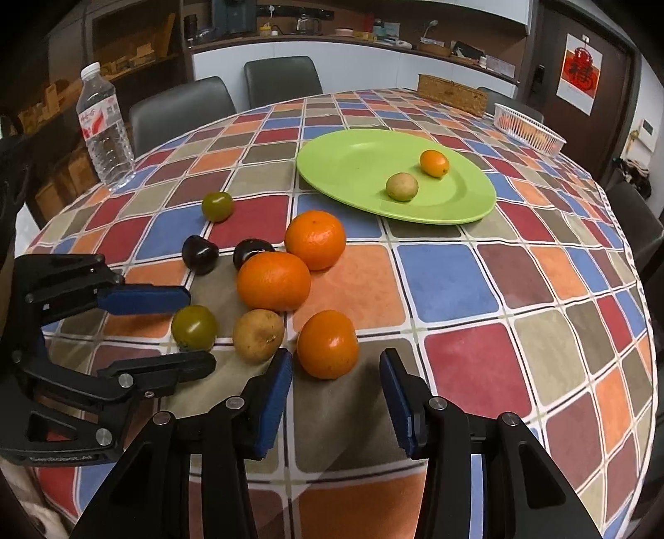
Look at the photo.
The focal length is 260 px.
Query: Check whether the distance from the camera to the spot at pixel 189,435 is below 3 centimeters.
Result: no
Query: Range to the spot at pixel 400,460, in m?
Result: around 0.10 meters
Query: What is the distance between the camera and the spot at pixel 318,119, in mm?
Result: around 405 millimeters
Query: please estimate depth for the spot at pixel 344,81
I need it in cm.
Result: around 115 centimeters
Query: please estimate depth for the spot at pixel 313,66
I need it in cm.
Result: around 88 centimeters
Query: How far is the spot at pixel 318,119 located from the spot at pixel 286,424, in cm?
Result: around 48 centimeters
